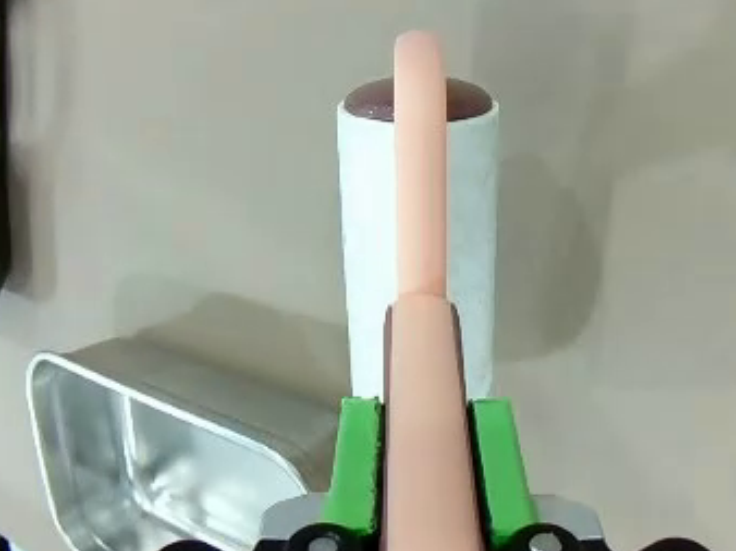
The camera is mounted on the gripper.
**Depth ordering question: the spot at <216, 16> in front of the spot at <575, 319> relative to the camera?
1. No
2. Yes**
1. No

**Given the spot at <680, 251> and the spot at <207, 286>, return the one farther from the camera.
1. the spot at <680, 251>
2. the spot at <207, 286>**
2. the spot at <207, 286>

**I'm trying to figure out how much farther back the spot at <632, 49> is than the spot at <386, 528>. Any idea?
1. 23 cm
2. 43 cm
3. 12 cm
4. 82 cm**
3. 12 cm

